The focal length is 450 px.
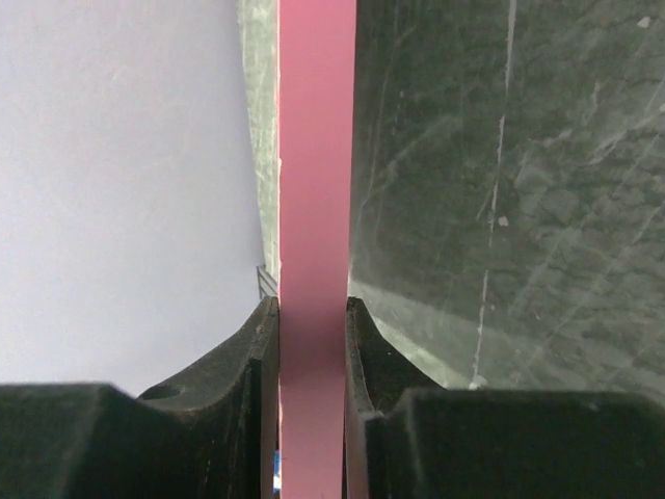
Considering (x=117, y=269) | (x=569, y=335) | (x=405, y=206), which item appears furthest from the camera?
(x=117, y=269)

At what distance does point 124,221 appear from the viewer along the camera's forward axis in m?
0.686

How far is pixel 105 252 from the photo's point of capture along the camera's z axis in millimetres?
688

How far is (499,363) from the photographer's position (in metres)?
0.305

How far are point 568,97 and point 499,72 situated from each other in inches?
1.88

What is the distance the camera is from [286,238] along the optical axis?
11.9cm

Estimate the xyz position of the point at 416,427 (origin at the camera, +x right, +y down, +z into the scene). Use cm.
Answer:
(0.6, 1.3, 3.2)

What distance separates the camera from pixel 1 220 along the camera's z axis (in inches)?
24.17

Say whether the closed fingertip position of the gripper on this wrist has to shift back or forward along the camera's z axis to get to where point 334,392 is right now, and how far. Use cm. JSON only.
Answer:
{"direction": "back", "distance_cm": 2.2}

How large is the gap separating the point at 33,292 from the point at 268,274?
13.97 inches

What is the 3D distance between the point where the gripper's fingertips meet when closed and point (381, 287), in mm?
286

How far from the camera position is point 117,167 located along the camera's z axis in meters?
0.657

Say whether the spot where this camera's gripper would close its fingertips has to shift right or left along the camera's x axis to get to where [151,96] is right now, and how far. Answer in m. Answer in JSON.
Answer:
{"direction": "left", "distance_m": 0.255}

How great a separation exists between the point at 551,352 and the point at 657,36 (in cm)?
16.9

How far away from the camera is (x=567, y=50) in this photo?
0.697 ft

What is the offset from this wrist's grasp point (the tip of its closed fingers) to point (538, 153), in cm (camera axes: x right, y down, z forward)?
(11.6, -7.0, 9.1)

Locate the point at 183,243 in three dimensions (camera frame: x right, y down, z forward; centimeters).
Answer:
(-24.4, -1.0, 73.9)

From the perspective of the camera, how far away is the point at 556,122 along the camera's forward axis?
0.226 meters

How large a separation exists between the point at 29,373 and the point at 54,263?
0.187 m

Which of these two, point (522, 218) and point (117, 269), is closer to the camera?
point (522, 218)

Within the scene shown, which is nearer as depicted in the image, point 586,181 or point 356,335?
point 356,335

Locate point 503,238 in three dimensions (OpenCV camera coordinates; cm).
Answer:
(10.5, -0.7, 27.7)

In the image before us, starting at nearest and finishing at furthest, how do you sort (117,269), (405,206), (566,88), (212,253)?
1. (566,88)
2. (405,206)
3. (117,269)
4. (212,253)

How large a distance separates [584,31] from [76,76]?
61.7 centimetres

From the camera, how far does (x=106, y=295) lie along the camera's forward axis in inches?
28.03

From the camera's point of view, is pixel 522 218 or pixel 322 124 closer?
pixel 322 124
